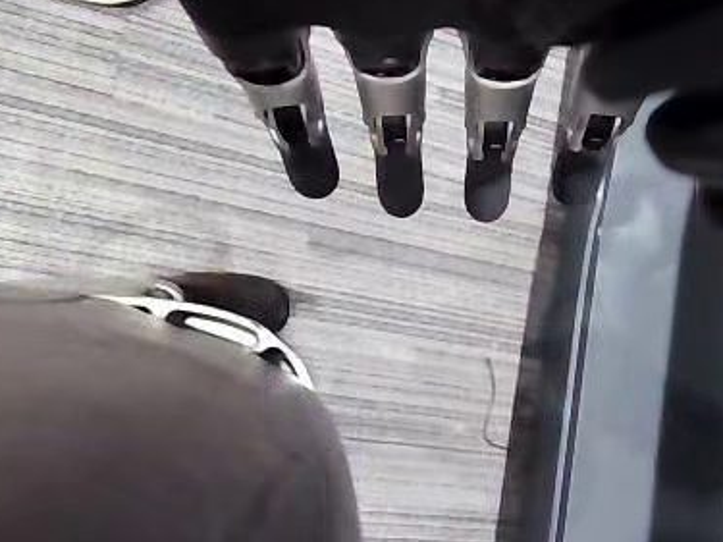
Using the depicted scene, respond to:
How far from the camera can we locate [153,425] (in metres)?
0.174

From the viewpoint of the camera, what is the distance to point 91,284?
0.596 m

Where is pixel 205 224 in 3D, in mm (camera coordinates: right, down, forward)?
(-147, -42, 617)

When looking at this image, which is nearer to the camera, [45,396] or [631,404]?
[45,396]

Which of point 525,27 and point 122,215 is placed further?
point 122,215

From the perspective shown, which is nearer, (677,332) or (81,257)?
(677,332)

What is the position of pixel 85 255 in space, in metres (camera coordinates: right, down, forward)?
(-0.247, -0.010, 0.599)

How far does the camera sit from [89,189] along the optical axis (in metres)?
0.607

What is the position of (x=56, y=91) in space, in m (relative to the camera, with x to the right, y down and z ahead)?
(-0.267, -0.157, 0.613)

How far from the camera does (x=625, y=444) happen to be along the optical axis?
1.687 feet

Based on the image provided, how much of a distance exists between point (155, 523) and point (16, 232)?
1.734 ft

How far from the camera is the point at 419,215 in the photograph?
0.653 meters

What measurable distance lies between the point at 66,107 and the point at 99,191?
0.079 meters

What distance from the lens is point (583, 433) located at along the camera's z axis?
0.509 metres

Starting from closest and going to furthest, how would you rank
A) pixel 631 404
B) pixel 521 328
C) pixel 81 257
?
pixel 631 404, pixel 81 257, pixel 521 328

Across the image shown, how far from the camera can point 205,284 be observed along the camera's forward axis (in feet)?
1.992

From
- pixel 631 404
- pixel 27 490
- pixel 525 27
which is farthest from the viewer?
pixel 631 404

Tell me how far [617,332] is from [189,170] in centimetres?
44.3

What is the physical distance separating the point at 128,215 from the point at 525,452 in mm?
470

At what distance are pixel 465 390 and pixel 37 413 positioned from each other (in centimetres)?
51.8

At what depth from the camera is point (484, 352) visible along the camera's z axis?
0.643 metres

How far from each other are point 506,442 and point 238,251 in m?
0.349

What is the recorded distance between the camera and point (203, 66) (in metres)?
0.634
